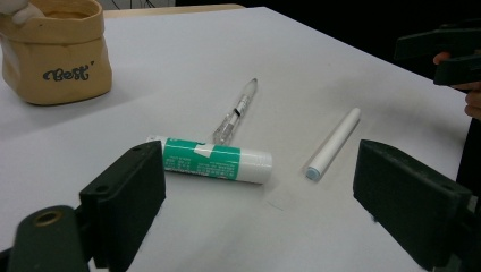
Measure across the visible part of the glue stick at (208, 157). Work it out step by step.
Actual span ≈ 2.5 cm
Endpoints: (206, 176), (211, 144)
Span in the image = √((211 − 206)² + (176 − 144)²) = 32 px
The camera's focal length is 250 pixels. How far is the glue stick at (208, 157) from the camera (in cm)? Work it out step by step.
Distance from the camera = focal length × actual span / span in the image = 250 × 2.5 / 32 = 19.5 cm
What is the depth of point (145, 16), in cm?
43.3
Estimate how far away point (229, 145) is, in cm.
23.1
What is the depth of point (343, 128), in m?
0.275
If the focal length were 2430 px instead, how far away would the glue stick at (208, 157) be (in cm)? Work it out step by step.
Distance from the camera = focal length × actual span / span in the image = 2430 × 2.5 / 32 = 189.8 cm
